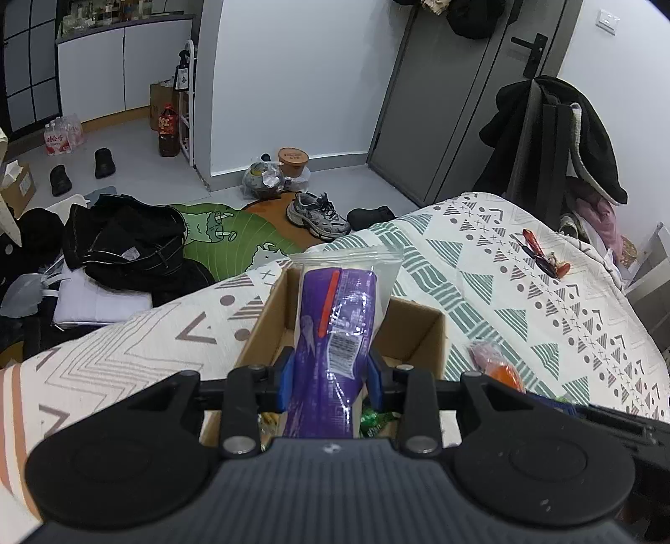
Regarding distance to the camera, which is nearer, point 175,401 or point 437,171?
point 175,401

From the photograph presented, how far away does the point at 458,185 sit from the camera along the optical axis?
1351 mm

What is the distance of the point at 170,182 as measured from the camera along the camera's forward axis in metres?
1.28

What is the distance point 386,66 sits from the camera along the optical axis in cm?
132.1

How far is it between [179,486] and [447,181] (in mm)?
1562

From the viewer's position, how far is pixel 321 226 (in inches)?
45.11

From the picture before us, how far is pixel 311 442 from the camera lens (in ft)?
0.20

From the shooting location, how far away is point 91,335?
0.28m

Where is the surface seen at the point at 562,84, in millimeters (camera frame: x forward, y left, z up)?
(581, -675, 566)

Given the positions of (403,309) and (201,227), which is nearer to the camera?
(403,309)

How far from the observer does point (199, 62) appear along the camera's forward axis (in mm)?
974

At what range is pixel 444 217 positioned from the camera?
58.2 cm

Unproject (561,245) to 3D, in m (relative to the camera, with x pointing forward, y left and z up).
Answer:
(0.592, -0.551, 0.080)

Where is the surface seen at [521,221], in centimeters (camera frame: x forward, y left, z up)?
(64.6, -46.1, 13.8)

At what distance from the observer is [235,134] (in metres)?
1.18

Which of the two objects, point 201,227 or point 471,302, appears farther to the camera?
point 201,227

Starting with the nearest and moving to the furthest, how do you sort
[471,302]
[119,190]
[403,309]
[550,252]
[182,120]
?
[403,309] < [471,302] < [550,252] < [119,190] < [182,120]

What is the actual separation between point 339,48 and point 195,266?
3.652ft

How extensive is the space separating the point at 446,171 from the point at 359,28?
2.662 feet

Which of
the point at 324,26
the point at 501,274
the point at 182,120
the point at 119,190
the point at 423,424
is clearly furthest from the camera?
the point at 182,120

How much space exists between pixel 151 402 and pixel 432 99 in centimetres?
159.6

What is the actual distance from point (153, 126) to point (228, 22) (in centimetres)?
109.9

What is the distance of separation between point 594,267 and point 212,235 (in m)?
1.21
